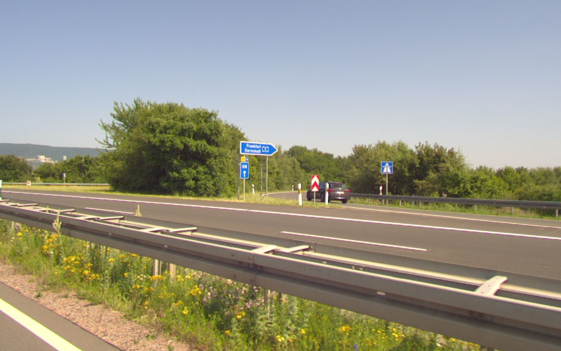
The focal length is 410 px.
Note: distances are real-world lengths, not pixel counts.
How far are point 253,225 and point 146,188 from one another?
863 inches

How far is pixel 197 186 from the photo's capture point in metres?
30.3

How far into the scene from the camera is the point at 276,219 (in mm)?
14578

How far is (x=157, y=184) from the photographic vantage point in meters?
34.0

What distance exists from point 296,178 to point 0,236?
6821 cm

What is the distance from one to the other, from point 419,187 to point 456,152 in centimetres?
671

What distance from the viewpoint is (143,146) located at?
3622 centimetres

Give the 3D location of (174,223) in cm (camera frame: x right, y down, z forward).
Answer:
(-356, 156, 1369)

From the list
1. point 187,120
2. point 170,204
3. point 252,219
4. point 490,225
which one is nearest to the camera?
point 490,225

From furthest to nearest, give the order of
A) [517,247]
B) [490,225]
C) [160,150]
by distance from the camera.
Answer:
[160,150] → [490,225] → [517,247]

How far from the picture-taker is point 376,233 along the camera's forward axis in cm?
1102

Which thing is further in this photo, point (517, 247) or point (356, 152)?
point (356, 152)

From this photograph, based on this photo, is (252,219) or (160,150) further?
(160,150)

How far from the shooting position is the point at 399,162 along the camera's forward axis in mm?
36626

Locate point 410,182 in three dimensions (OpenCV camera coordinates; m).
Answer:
(10.99, 0.57, 34.95)

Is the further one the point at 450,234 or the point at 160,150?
the point at 160,150

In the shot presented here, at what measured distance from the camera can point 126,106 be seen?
47.9 m

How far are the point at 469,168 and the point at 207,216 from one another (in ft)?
67.9

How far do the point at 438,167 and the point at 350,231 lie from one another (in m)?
22.9

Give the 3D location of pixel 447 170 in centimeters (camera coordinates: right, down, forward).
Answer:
(1188, -38, 2923)

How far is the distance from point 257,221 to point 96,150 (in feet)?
128

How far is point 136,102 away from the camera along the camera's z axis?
47.5 meters

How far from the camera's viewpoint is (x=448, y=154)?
1276 inches
